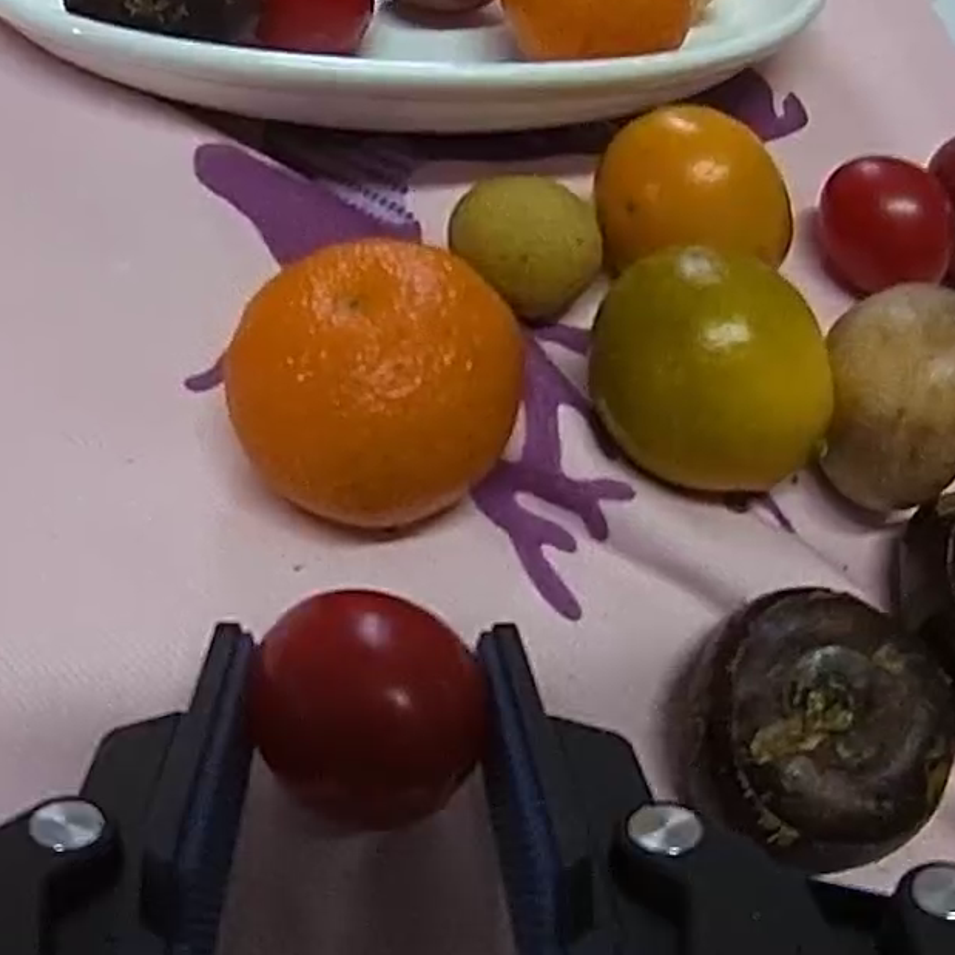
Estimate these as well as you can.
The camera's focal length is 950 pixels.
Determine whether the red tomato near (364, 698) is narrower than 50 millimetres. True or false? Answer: True.
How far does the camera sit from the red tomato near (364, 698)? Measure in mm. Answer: Along the camera's viewing axis, the red tomato near (364, 698) is 104 millimetres out.
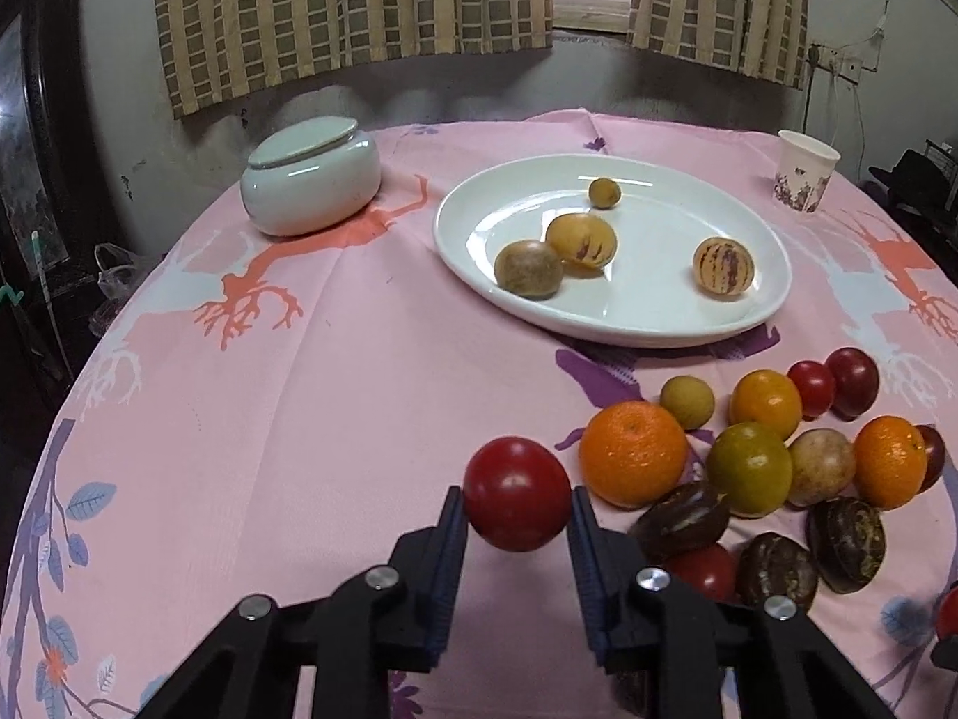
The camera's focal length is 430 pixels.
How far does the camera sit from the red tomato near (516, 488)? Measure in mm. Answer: Along the camera's viewing axis, the red tomato near (516, 488) is 105 millimetres out.
